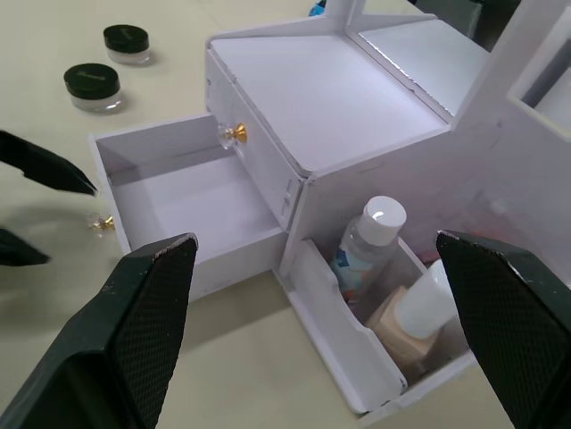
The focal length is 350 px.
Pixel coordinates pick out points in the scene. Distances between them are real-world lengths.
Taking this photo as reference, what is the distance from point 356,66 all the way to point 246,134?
4.28 inches

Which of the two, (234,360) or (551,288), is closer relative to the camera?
(551,288)

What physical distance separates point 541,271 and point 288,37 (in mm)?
279

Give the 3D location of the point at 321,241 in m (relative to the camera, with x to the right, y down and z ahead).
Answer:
(0.024, 0.022, 0.246)

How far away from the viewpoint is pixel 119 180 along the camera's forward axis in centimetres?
29.3

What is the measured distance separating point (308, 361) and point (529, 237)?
196 mm

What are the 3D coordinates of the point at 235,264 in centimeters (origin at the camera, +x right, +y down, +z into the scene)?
(-3.6, 3.6, 23.8)

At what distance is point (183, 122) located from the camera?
0.29 metres

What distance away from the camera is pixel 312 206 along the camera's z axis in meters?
0.21

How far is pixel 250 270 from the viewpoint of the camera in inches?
10.14

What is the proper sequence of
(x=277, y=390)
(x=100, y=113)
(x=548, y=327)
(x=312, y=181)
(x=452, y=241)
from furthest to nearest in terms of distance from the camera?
(x=100, y=113) > (x=277, y=390) > (x=312, y=181) > (x=452, y=241) > (x=548, y=327)

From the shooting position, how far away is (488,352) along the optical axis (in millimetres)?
78

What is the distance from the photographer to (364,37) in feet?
1.04

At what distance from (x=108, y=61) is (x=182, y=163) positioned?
22.6cm

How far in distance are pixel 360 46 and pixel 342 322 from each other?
227mm

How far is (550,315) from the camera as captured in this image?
60 mm

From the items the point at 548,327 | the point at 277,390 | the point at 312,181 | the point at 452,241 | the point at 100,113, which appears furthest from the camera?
the point at 100,113

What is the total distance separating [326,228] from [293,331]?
8.3cm

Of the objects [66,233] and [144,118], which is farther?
[144,118]

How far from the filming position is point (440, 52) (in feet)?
0.99

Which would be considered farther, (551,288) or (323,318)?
(323,318)

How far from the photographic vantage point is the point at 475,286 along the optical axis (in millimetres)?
83

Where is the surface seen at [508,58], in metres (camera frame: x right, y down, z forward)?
(0.122, -0.084, 0.192)
